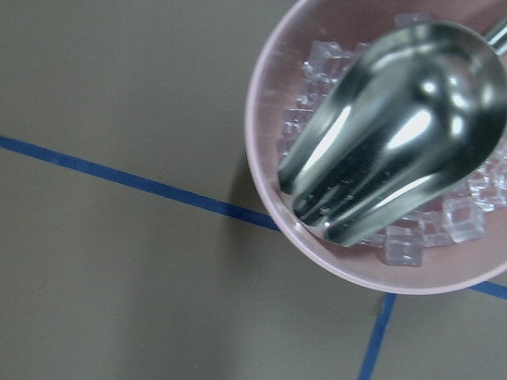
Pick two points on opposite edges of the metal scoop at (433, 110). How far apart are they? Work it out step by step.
True size ≈ 9.6 cm
Edges: (364, 53), (487, 155)
Size in the image = √((487 − 364)² + (155 − 53)²) = 160 px
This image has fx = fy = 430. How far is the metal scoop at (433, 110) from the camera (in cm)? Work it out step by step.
Distance from the camera = focal length × true size / size in the image = 430 × 9.6 / 160 = 25.8 cm
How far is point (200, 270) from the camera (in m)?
0.346
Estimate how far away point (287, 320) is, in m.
0.346
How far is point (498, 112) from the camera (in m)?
0.250
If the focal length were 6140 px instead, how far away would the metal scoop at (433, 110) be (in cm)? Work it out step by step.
Distance from the camera = focal length × true size / size in the image = 6140 × 9.6 / 160 = 368.4 cm
